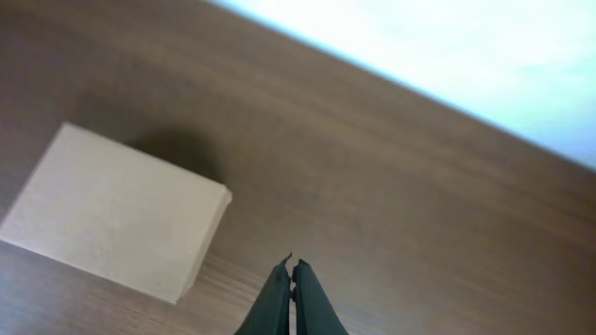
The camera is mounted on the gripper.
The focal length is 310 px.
The camera's distance to the spot at [15, 118] comes out to 42.9 cm.
Relative to the camera, the spot at [230, 223] sits at a depth of 44.5 cm.
Between the spot at [480, 36] and the spot at [370, 168], the one that comes first in depth is the spot at [480, 36].
Looking at the spot at [8, 236] and the spot at [370, 108], what sits nearer the lens is the spot at [8, 236].
The spot at [572, 169] is at a depth of 56.8 cm.
A straight line from the spot at [370, 108] to the spot at [15, 118] would be 53.9 cm long.
Measured in 3D, the distance from the spot at [370, 168] to the spot at [480, 36] is 23.6 cm.
